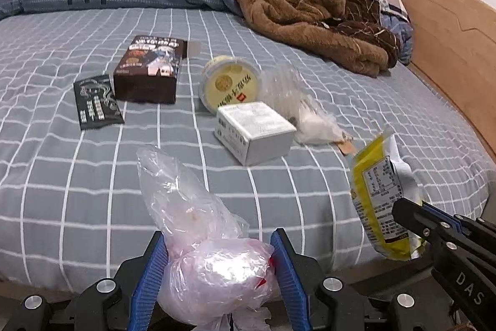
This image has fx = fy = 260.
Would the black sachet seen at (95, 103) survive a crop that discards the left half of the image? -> no
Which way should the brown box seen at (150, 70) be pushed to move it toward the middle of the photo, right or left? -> right
